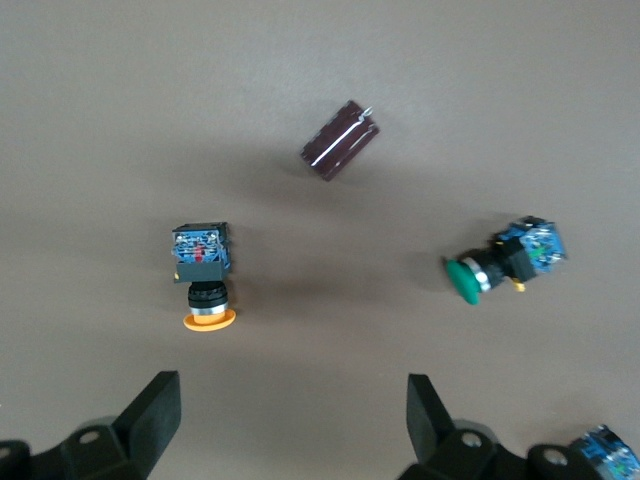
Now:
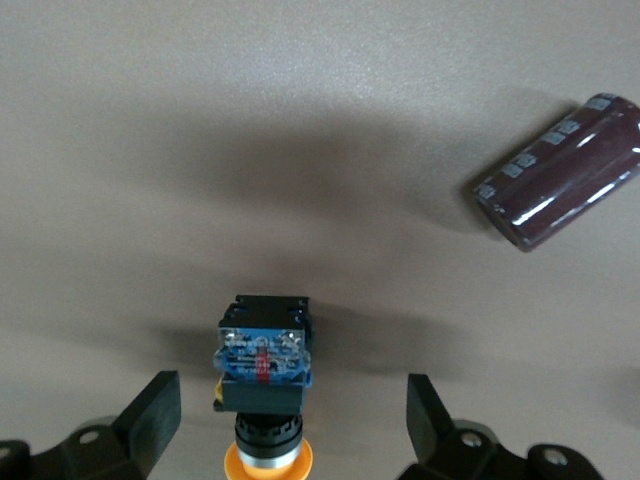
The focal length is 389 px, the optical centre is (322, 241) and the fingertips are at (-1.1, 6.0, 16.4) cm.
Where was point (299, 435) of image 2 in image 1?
[225, 297]
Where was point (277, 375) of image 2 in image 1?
[205, 257]
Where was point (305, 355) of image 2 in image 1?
[221, 247]
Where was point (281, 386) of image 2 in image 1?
[208, 263]
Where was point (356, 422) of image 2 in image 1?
[264, 299]
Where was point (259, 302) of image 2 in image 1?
[197, 223]
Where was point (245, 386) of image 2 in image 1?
[189, 265]
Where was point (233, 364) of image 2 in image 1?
[181, 252]
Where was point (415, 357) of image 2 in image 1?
[291, 253]
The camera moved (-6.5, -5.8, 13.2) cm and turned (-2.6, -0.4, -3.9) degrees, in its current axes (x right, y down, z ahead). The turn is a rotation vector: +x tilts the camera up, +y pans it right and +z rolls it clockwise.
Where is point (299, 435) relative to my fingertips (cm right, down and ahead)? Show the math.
Same point in image 1: (225, 297)
Lens distortion: small
Corrected for the turn = (225, 297) rotated by (2.6, 0.4, 3.9) degrees = (225, 272)
Disparity in y = 272 − 435 = -163 px
Pixels from centre = 272 − 241 = 31 px
Depth = (focal length × move down − pixels from centre × move ahead) ÷ disparity = (389 × (-5.8) − 31 × 13.2) ÷ (-163) = (-2256.2 − 409.2) ÷ (-163) = -2665.4 ÷ (-163) = 16.4 cm
Right of the camera = (x − centre x) × depth ÷ focal length = (299 − 322) × 16.4 ÷ 389 = -1.0 cm
Down from the camera = (y − centre y) × depth ÷ focal length = (435 − 241) × 16.4 ÷ 389 = 8.2 cm
Offset = (right, down, depth) − fingertips = (-1.0, 8.2, 16.4) − (-1.1, 6.0, 16.4) = (0.1, 2.2, 0.0) cm
Would closing now pinch that exact spot? no
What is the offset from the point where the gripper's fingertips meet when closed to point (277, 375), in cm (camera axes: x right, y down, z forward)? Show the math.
Same point in image 1: (205, 257)
Lens distortion: small
Corrected for the turn = (205, 257) rotated by (2.6, 0.4, 3.9) degrees = (208, 231)
Disparity in y = 231 − 375 = -144 px
Pixels from centre = 231 − 241 = -10 px
Depth = (focal length × move down − pixels from centre × move ahead) ÷ disparity = (389 × (-5.8) − (-10) × 13.2) ÷ (-144) = (-2256.2 − (-132)) ÷ (-144) = -2124.2 ÷ (-144) = 14.8 cm
Right of the camera = (x − centre x) × depth ÷ focal length = (277 − 322) × 14.8 ÷ 389 = -1.7 cm
Down from the camera = (y − centre y) × depth ÷ focal length = (375 − 241) × 14.8 ÷ 389 = 5.1 cm
Offset = (right, down, depth) − fingertips = (-1.7, 5.1, 14.8) − (-1.1, 6.0, 16.4) = (-0.6, -0.9, -1.6) cm
Would closing now pinch that exact spot? maybe
